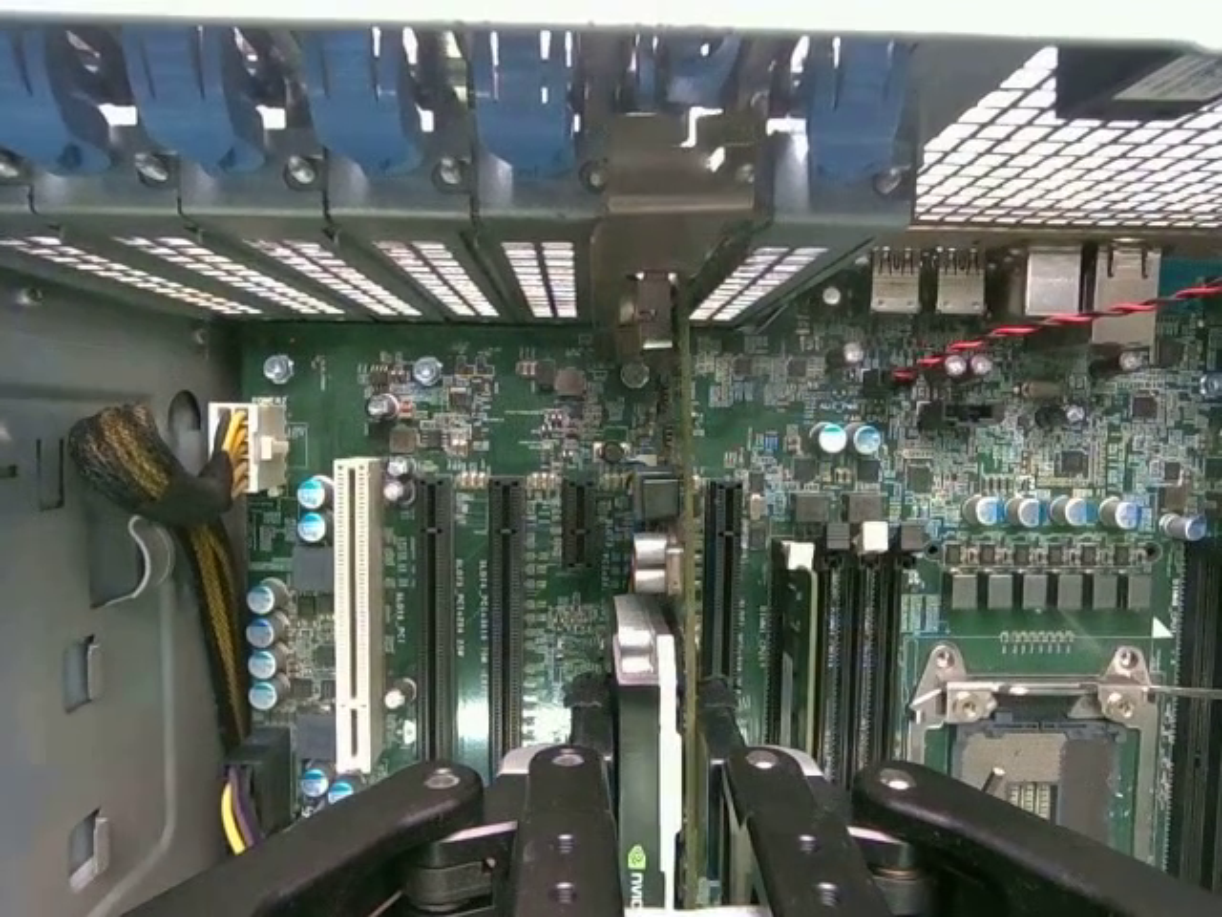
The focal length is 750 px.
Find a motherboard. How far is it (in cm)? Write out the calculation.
Pixel: (940, 558)
Edges: (249, 523), (1185, 576)
Apparent size = sqrt((1185 - 249)**2 + (576 - 523)**2) = 937 px
True size ~ 27.4 cm
Depth = focal length * true size / apparent size = 750 * 27.4 / 937 = 21.9 cm
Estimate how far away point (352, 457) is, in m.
0.212
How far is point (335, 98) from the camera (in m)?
0.090
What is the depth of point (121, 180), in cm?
10.2
